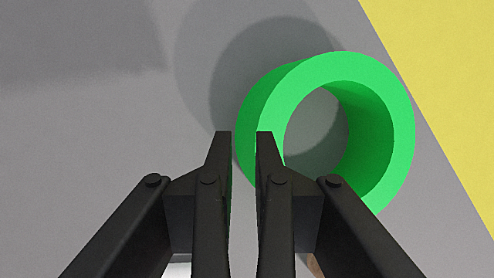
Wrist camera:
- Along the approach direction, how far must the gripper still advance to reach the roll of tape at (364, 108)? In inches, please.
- 3.5 in
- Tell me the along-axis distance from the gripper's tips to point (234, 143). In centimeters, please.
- 8.2 cm
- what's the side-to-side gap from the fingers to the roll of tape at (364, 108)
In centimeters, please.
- Right 8.3 cm
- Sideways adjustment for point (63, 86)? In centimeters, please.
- Left 10.7 cm
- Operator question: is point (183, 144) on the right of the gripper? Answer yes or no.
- No
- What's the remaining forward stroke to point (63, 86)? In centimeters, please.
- 7.2 cm
